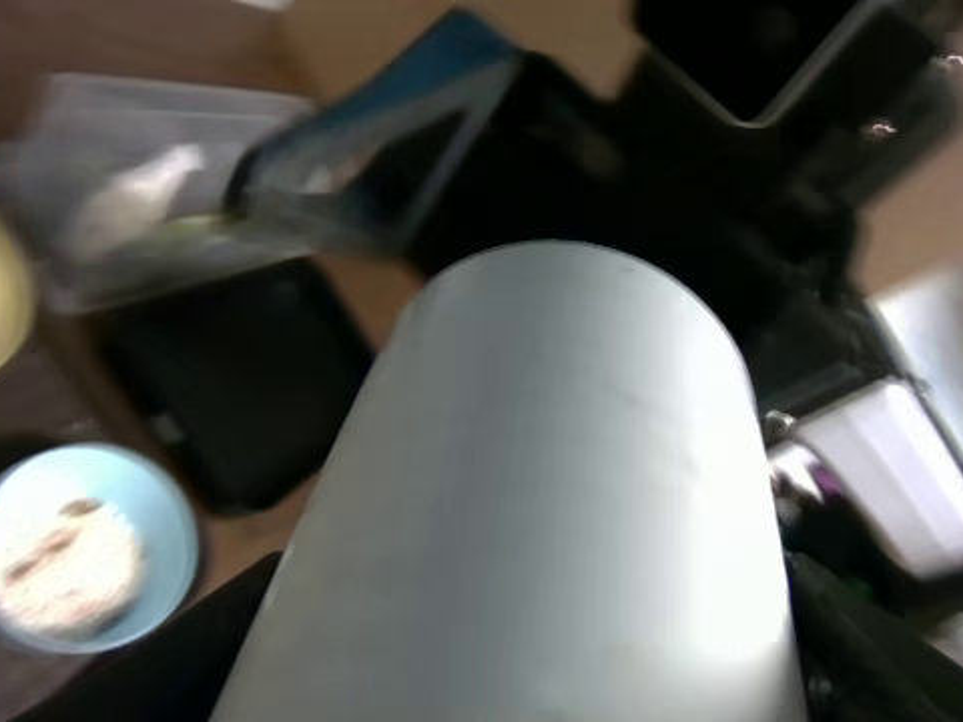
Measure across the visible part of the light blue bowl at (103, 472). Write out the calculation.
Real size ≈ 12.3 cm
Edges: (80, 444), (80, 652)
Size in pixels = 652 - 444 = 208 px
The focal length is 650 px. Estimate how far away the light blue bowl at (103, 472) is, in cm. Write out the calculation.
Depth = focal length · real size / size in pixels = 650 · 12.3 / 208 = 38.4 cm
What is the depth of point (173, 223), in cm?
57.7
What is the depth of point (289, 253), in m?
0.71
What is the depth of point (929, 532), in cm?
35.6
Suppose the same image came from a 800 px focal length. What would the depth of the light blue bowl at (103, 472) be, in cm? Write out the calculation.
Depth = focal length · real size / size in pixels = 800 · 12.3 / 208 = 47.3 cm
